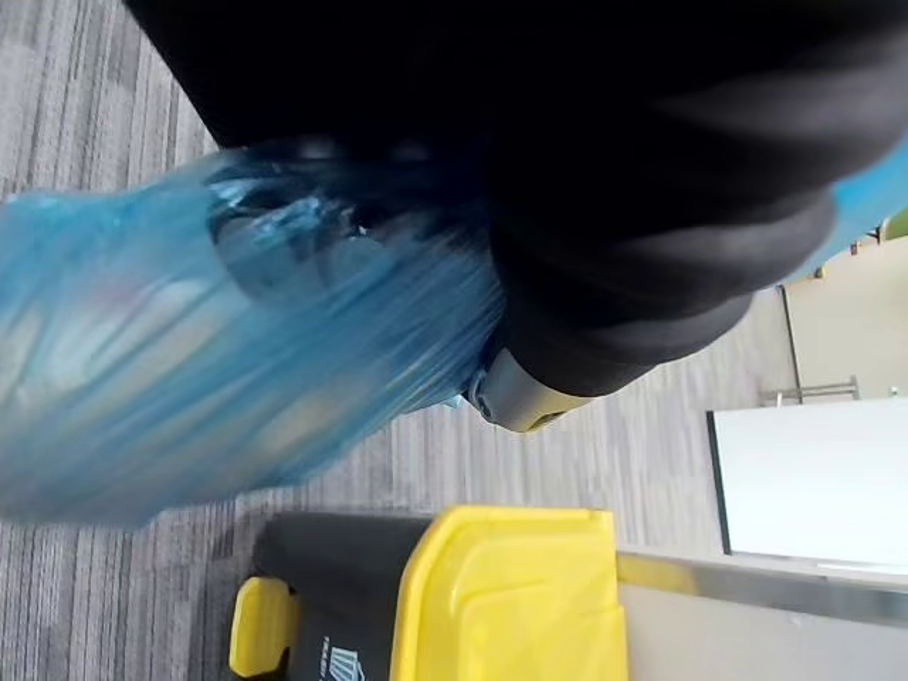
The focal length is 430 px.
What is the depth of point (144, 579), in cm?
54.3
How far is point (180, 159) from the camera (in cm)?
64.2
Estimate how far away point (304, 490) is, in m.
0.70
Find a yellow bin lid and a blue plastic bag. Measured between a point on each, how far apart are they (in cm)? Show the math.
Yellow bin lid: pixel (508, 596), depth ≈ 37.7 cm
Blue plastic bag: pixel (216, 325), depth ≈ 8.3 cm
Gap in the image plane ≈ 23.3 cm
Depth gap = 37.7 − 8.3 = 29.4 cm
Straight-line distance = √(gap in the image plane² + depth gap²) = √(23.3² + 29.4²) = 37.5 cm
